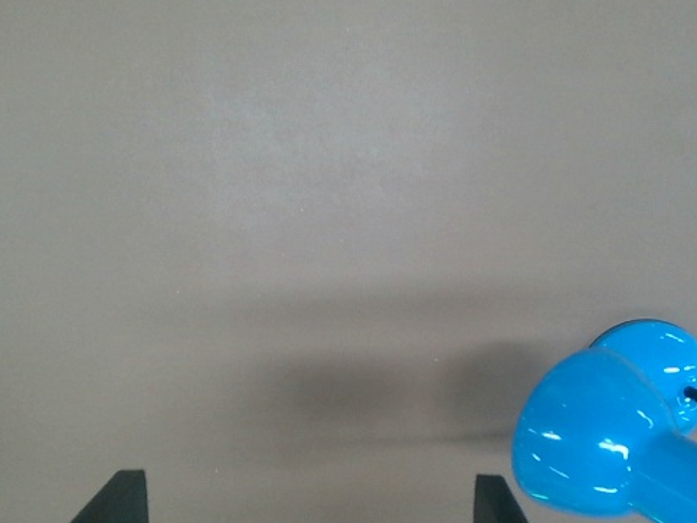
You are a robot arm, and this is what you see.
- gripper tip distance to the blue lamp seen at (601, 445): 0.230 m.
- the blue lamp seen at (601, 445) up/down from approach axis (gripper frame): Down 0.055 m.
